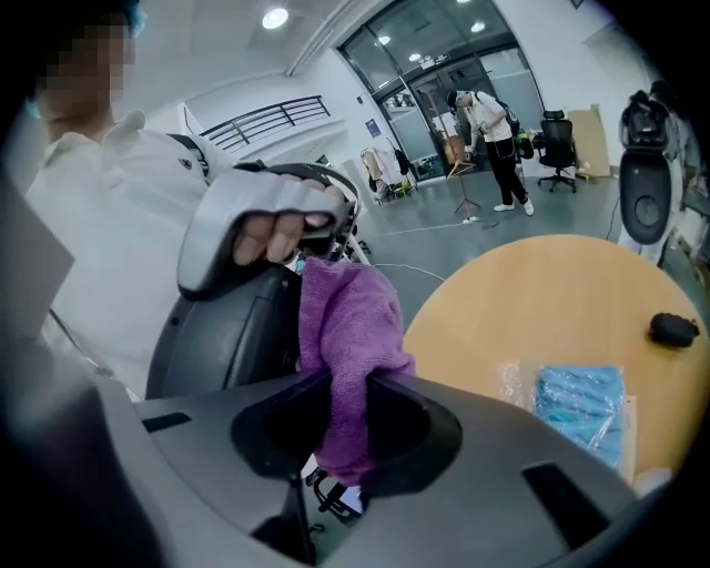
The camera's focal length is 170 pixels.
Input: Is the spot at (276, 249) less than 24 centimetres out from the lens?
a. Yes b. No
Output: a
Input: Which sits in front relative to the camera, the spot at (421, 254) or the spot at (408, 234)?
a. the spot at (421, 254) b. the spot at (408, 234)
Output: a
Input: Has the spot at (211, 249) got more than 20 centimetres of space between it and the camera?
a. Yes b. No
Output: b
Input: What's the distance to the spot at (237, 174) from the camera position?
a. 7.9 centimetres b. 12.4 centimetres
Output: a
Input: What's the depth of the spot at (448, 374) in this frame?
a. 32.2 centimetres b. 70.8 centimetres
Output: a
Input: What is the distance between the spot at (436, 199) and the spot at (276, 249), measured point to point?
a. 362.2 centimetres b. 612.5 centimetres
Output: a
